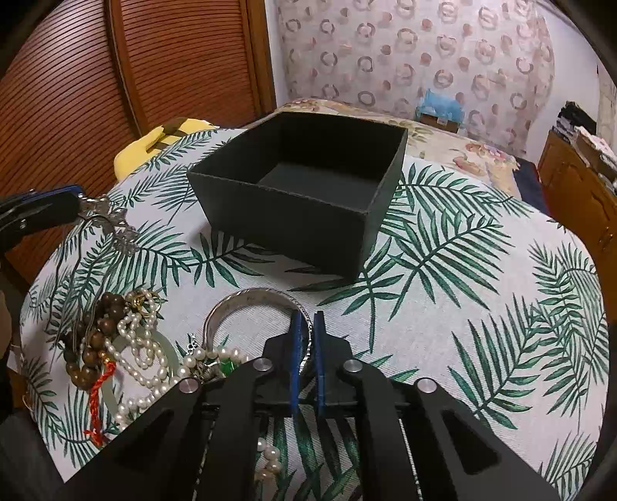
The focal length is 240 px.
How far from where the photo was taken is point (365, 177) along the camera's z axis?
0.21 m

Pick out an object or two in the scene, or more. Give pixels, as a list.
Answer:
- silver bangle [251,300]
- open black box [309,193]

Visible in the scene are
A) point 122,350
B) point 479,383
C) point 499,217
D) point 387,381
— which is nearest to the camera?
point 387,381

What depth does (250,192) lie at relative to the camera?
0.13 metres

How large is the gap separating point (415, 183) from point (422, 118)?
1.67 m

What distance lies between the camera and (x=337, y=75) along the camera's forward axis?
5.102ft

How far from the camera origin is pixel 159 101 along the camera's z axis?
62.7 centimetres

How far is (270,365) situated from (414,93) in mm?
2077

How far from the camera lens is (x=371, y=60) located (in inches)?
52.33

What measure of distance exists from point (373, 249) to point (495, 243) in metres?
0.11

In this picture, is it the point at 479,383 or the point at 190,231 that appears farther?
the point at 190,231

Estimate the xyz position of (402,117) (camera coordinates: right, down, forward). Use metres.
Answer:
(0.789, -1.184, 1.600)

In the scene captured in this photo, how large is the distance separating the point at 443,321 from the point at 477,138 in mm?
2040

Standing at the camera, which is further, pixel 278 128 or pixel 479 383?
pixel 278 128

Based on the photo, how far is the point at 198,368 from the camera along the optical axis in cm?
11.2

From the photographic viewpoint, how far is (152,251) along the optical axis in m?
0.18

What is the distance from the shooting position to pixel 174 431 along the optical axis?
4.4 centimetres

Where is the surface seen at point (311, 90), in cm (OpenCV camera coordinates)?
(4.1, -153.6, 176.1)
